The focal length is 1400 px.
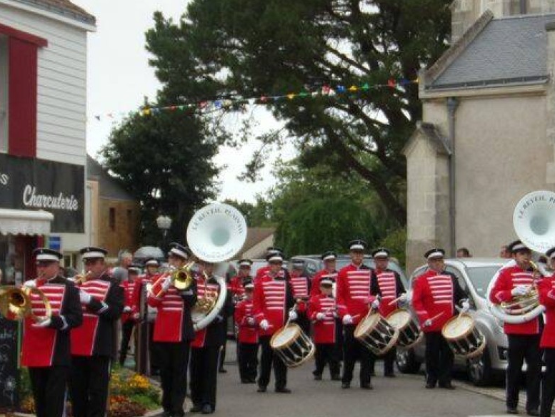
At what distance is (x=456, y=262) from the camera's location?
774 inches

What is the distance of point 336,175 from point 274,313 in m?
25.3

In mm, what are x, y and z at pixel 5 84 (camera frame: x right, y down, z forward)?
(-3710, -1685, 19066)

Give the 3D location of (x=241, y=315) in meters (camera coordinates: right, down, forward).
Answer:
(-0.51, 1.48, 19.53)

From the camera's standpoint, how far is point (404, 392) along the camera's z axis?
58.1ft

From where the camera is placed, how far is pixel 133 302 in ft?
57.7

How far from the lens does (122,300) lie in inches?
515

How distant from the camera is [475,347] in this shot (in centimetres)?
1697

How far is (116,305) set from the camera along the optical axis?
1292 cm

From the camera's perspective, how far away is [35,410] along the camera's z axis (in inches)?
534

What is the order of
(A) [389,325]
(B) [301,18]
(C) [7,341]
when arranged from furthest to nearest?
(B) [301,18] > (A) [389,325] > (C) [7,341]

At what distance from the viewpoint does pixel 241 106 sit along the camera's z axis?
4099cm

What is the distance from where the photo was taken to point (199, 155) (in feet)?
195

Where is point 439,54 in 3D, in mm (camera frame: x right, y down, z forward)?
(4503, -4286, 38994)

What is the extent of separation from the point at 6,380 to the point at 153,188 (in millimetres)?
46742

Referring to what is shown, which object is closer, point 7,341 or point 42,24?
point 7,341

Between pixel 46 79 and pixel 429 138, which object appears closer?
pixel 46 79

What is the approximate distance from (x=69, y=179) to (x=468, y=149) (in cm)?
1385

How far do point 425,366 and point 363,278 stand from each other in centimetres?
209

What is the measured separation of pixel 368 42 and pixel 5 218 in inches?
896

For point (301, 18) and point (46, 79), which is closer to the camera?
point (46, 79)

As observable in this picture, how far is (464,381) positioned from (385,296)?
5.94 feet

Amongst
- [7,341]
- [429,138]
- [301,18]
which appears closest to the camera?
[7,341]
